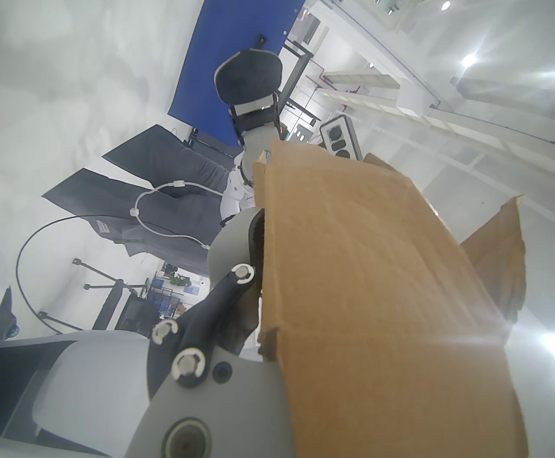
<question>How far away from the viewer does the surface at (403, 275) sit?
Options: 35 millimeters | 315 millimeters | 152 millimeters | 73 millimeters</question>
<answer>73 millimeters</answer>
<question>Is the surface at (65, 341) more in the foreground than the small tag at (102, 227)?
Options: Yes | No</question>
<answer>Yes</answer>
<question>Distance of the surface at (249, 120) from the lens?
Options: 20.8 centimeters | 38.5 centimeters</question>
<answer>20.8 centimeters</answer>
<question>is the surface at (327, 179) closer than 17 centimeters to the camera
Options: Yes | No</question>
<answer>Yes</answer>
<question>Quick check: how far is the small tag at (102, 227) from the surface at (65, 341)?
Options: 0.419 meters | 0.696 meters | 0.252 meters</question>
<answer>0.419 meters</answer>
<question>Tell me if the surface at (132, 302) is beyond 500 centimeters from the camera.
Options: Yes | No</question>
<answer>No</answer>
